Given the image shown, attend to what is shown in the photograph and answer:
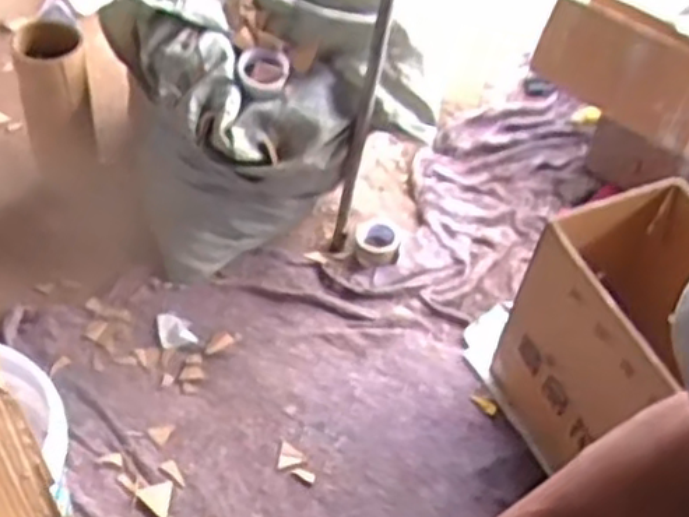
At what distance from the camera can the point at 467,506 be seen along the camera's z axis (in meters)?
1.542

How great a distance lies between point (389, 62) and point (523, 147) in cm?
59.3

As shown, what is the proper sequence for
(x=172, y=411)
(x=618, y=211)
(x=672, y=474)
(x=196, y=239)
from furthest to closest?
1. (x=196, y=239)
2. (x=172, y=411)
3. (x=618, y=211)
4. (x=672, y=474)

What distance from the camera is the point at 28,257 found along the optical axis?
185.7 cm

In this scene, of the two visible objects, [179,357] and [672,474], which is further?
[179,357]

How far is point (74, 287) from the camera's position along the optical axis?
185.4 cm

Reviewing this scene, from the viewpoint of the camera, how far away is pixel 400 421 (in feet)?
5.337

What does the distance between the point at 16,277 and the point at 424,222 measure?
0.873 m

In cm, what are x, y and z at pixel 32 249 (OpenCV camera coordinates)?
(-66.1, -1.8, 185.9)

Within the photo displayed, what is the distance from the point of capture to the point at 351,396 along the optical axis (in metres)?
1.649

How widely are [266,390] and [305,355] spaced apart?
0.343 ft

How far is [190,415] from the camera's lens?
1.611 meters

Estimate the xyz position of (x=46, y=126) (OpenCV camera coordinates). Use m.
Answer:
(-0.599, -0.265, 1.754)

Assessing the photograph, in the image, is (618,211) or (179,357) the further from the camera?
(179,357)

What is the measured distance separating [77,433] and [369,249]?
2.284ft

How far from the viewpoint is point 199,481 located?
152.5cm

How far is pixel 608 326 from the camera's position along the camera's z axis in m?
1.335

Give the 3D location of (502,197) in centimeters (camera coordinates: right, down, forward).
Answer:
(34.7, -13.7, 204.3)

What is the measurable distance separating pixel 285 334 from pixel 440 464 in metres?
0.371

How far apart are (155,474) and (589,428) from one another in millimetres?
703

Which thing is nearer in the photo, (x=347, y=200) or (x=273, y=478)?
(x=273, y=478)

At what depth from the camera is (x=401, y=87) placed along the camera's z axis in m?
1.755

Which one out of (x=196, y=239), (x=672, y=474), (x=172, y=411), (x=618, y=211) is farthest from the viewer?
(x=196, y=239)
